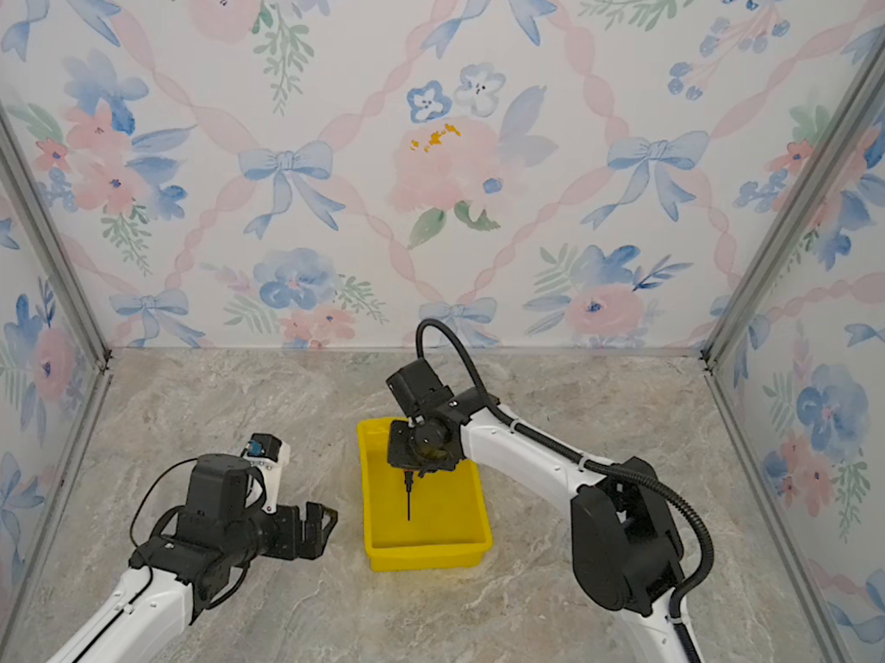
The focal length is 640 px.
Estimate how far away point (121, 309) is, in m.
1.185
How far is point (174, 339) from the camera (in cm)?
123.9
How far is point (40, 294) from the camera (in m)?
1.068
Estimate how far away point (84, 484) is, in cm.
104.9
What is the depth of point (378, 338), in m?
1.231
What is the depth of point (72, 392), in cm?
118.1
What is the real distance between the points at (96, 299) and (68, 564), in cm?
48.4
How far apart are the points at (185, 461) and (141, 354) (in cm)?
59.3
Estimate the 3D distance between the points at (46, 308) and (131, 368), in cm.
18.1
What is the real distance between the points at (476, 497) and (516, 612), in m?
0.171
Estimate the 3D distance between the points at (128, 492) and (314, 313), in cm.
45.3
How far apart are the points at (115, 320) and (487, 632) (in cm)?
86.0
